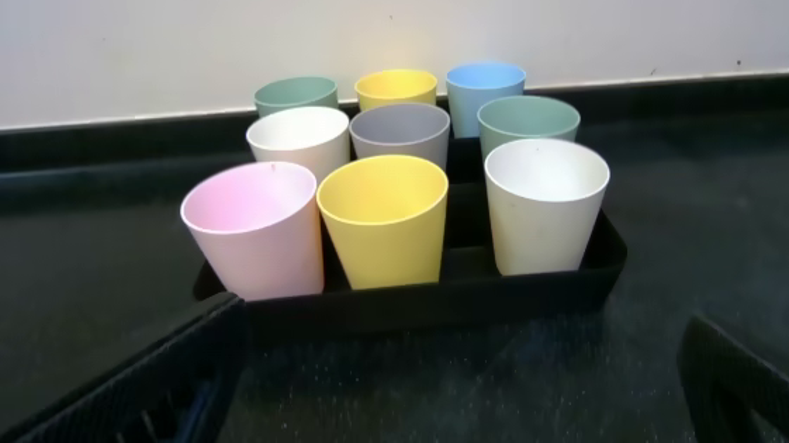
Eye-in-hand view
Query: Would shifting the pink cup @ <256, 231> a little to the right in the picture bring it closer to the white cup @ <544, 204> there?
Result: yes
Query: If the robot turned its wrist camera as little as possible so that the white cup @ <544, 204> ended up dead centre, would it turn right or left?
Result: right
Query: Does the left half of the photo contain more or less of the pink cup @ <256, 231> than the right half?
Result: more
